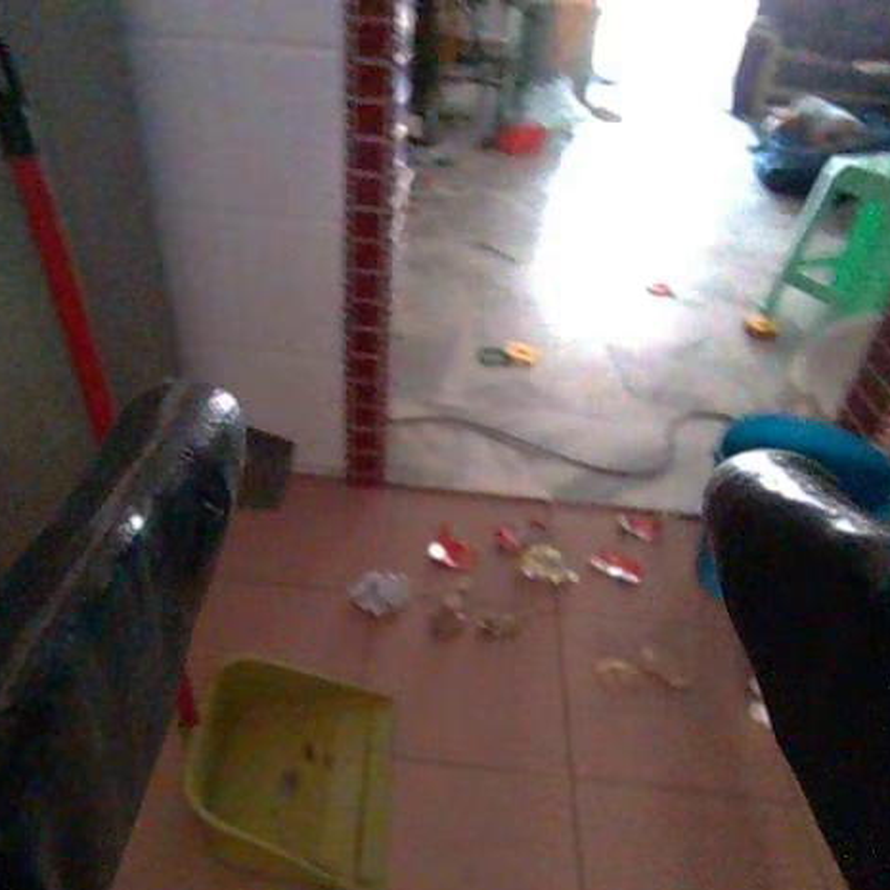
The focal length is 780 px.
- How wide is the yellow-green plastic dustpan at [289, 770], so I know how far to open the claw? Use cm. Roughly is fine. Number only.
= 25
- Can you tell how far the yellow-green plastic dustpan at [289, 770] is from the camera? Use cm. Roughly is fine. Number only.
= 93
